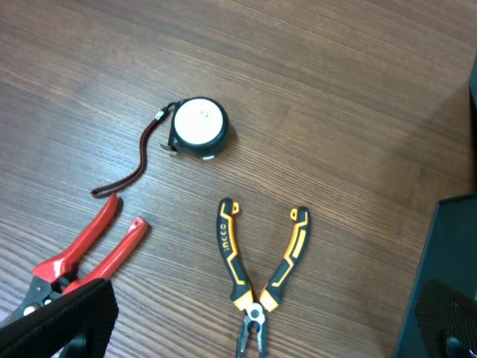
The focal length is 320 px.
Query: Is the red pliers at column 55, row 282 inside a full-height crop that spans from the image's left edge to the gripper?
(A) no (B) yes
Result: (B) yes
Query: After a horizontal flip of the image, would the red pliers at column 55, row 282 sit on the left side of the orange-and-black pliers at column 242, row 298?
(A) no (B) yes
Result: (A) no
